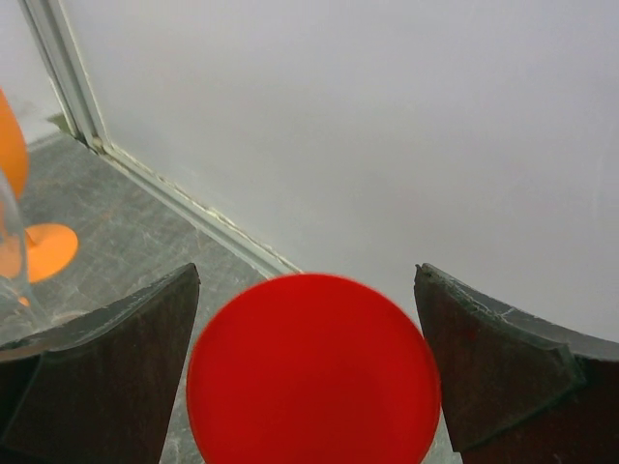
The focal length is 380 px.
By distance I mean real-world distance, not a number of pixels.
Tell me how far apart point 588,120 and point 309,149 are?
0.597 ft

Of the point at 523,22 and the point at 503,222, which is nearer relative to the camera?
the point at 523,22

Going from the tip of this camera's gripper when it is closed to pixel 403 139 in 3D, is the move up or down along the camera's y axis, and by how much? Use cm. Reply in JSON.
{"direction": "up", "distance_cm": 7.7}

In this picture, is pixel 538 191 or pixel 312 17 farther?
pixel 312 17

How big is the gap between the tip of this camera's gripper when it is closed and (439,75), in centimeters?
14.1

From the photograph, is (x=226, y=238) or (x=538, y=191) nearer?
(x=538, y=191)

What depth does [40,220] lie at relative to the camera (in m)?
0.382

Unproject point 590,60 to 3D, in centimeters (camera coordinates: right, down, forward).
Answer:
(12.5, -7.7, 16.6)

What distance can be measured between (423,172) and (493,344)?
0.177 metres

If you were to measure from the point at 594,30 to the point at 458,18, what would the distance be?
0.058 m

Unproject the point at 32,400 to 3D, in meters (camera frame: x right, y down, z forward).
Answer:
(-0.045, 0.027, 0.060)

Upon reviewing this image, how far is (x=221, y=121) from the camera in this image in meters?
0.352

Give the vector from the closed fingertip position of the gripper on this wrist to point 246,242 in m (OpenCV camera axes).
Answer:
(-0.065, -0.007, 0.250)

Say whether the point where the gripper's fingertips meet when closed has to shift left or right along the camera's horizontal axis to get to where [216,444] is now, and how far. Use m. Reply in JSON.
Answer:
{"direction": "left", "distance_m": 0.024}

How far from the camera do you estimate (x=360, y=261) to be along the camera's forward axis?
333 millimetres

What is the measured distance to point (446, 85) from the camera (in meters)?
0.209

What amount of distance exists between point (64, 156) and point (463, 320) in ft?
1.666

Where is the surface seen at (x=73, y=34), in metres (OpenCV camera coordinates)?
(-0.277, -0.234, 0.439)

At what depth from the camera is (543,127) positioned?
19.1 centimetres

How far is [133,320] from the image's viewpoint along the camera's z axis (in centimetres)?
9.4

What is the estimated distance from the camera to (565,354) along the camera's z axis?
6.6 centimetres

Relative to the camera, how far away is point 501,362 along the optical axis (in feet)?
0.274

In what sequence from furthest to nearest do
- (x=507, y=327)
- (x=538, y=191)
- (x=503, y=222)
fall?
(x=503, y=222) → (x=538, y=191) → (x=507, y=327)

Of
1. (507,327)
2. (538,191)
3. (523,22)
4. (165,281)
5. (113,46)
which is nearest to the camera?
(507,327)

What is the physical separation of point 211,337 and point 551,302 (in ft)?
0.738

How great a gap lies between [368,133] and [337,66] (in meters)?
0.048

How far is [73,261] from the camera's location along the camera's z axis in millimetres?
350
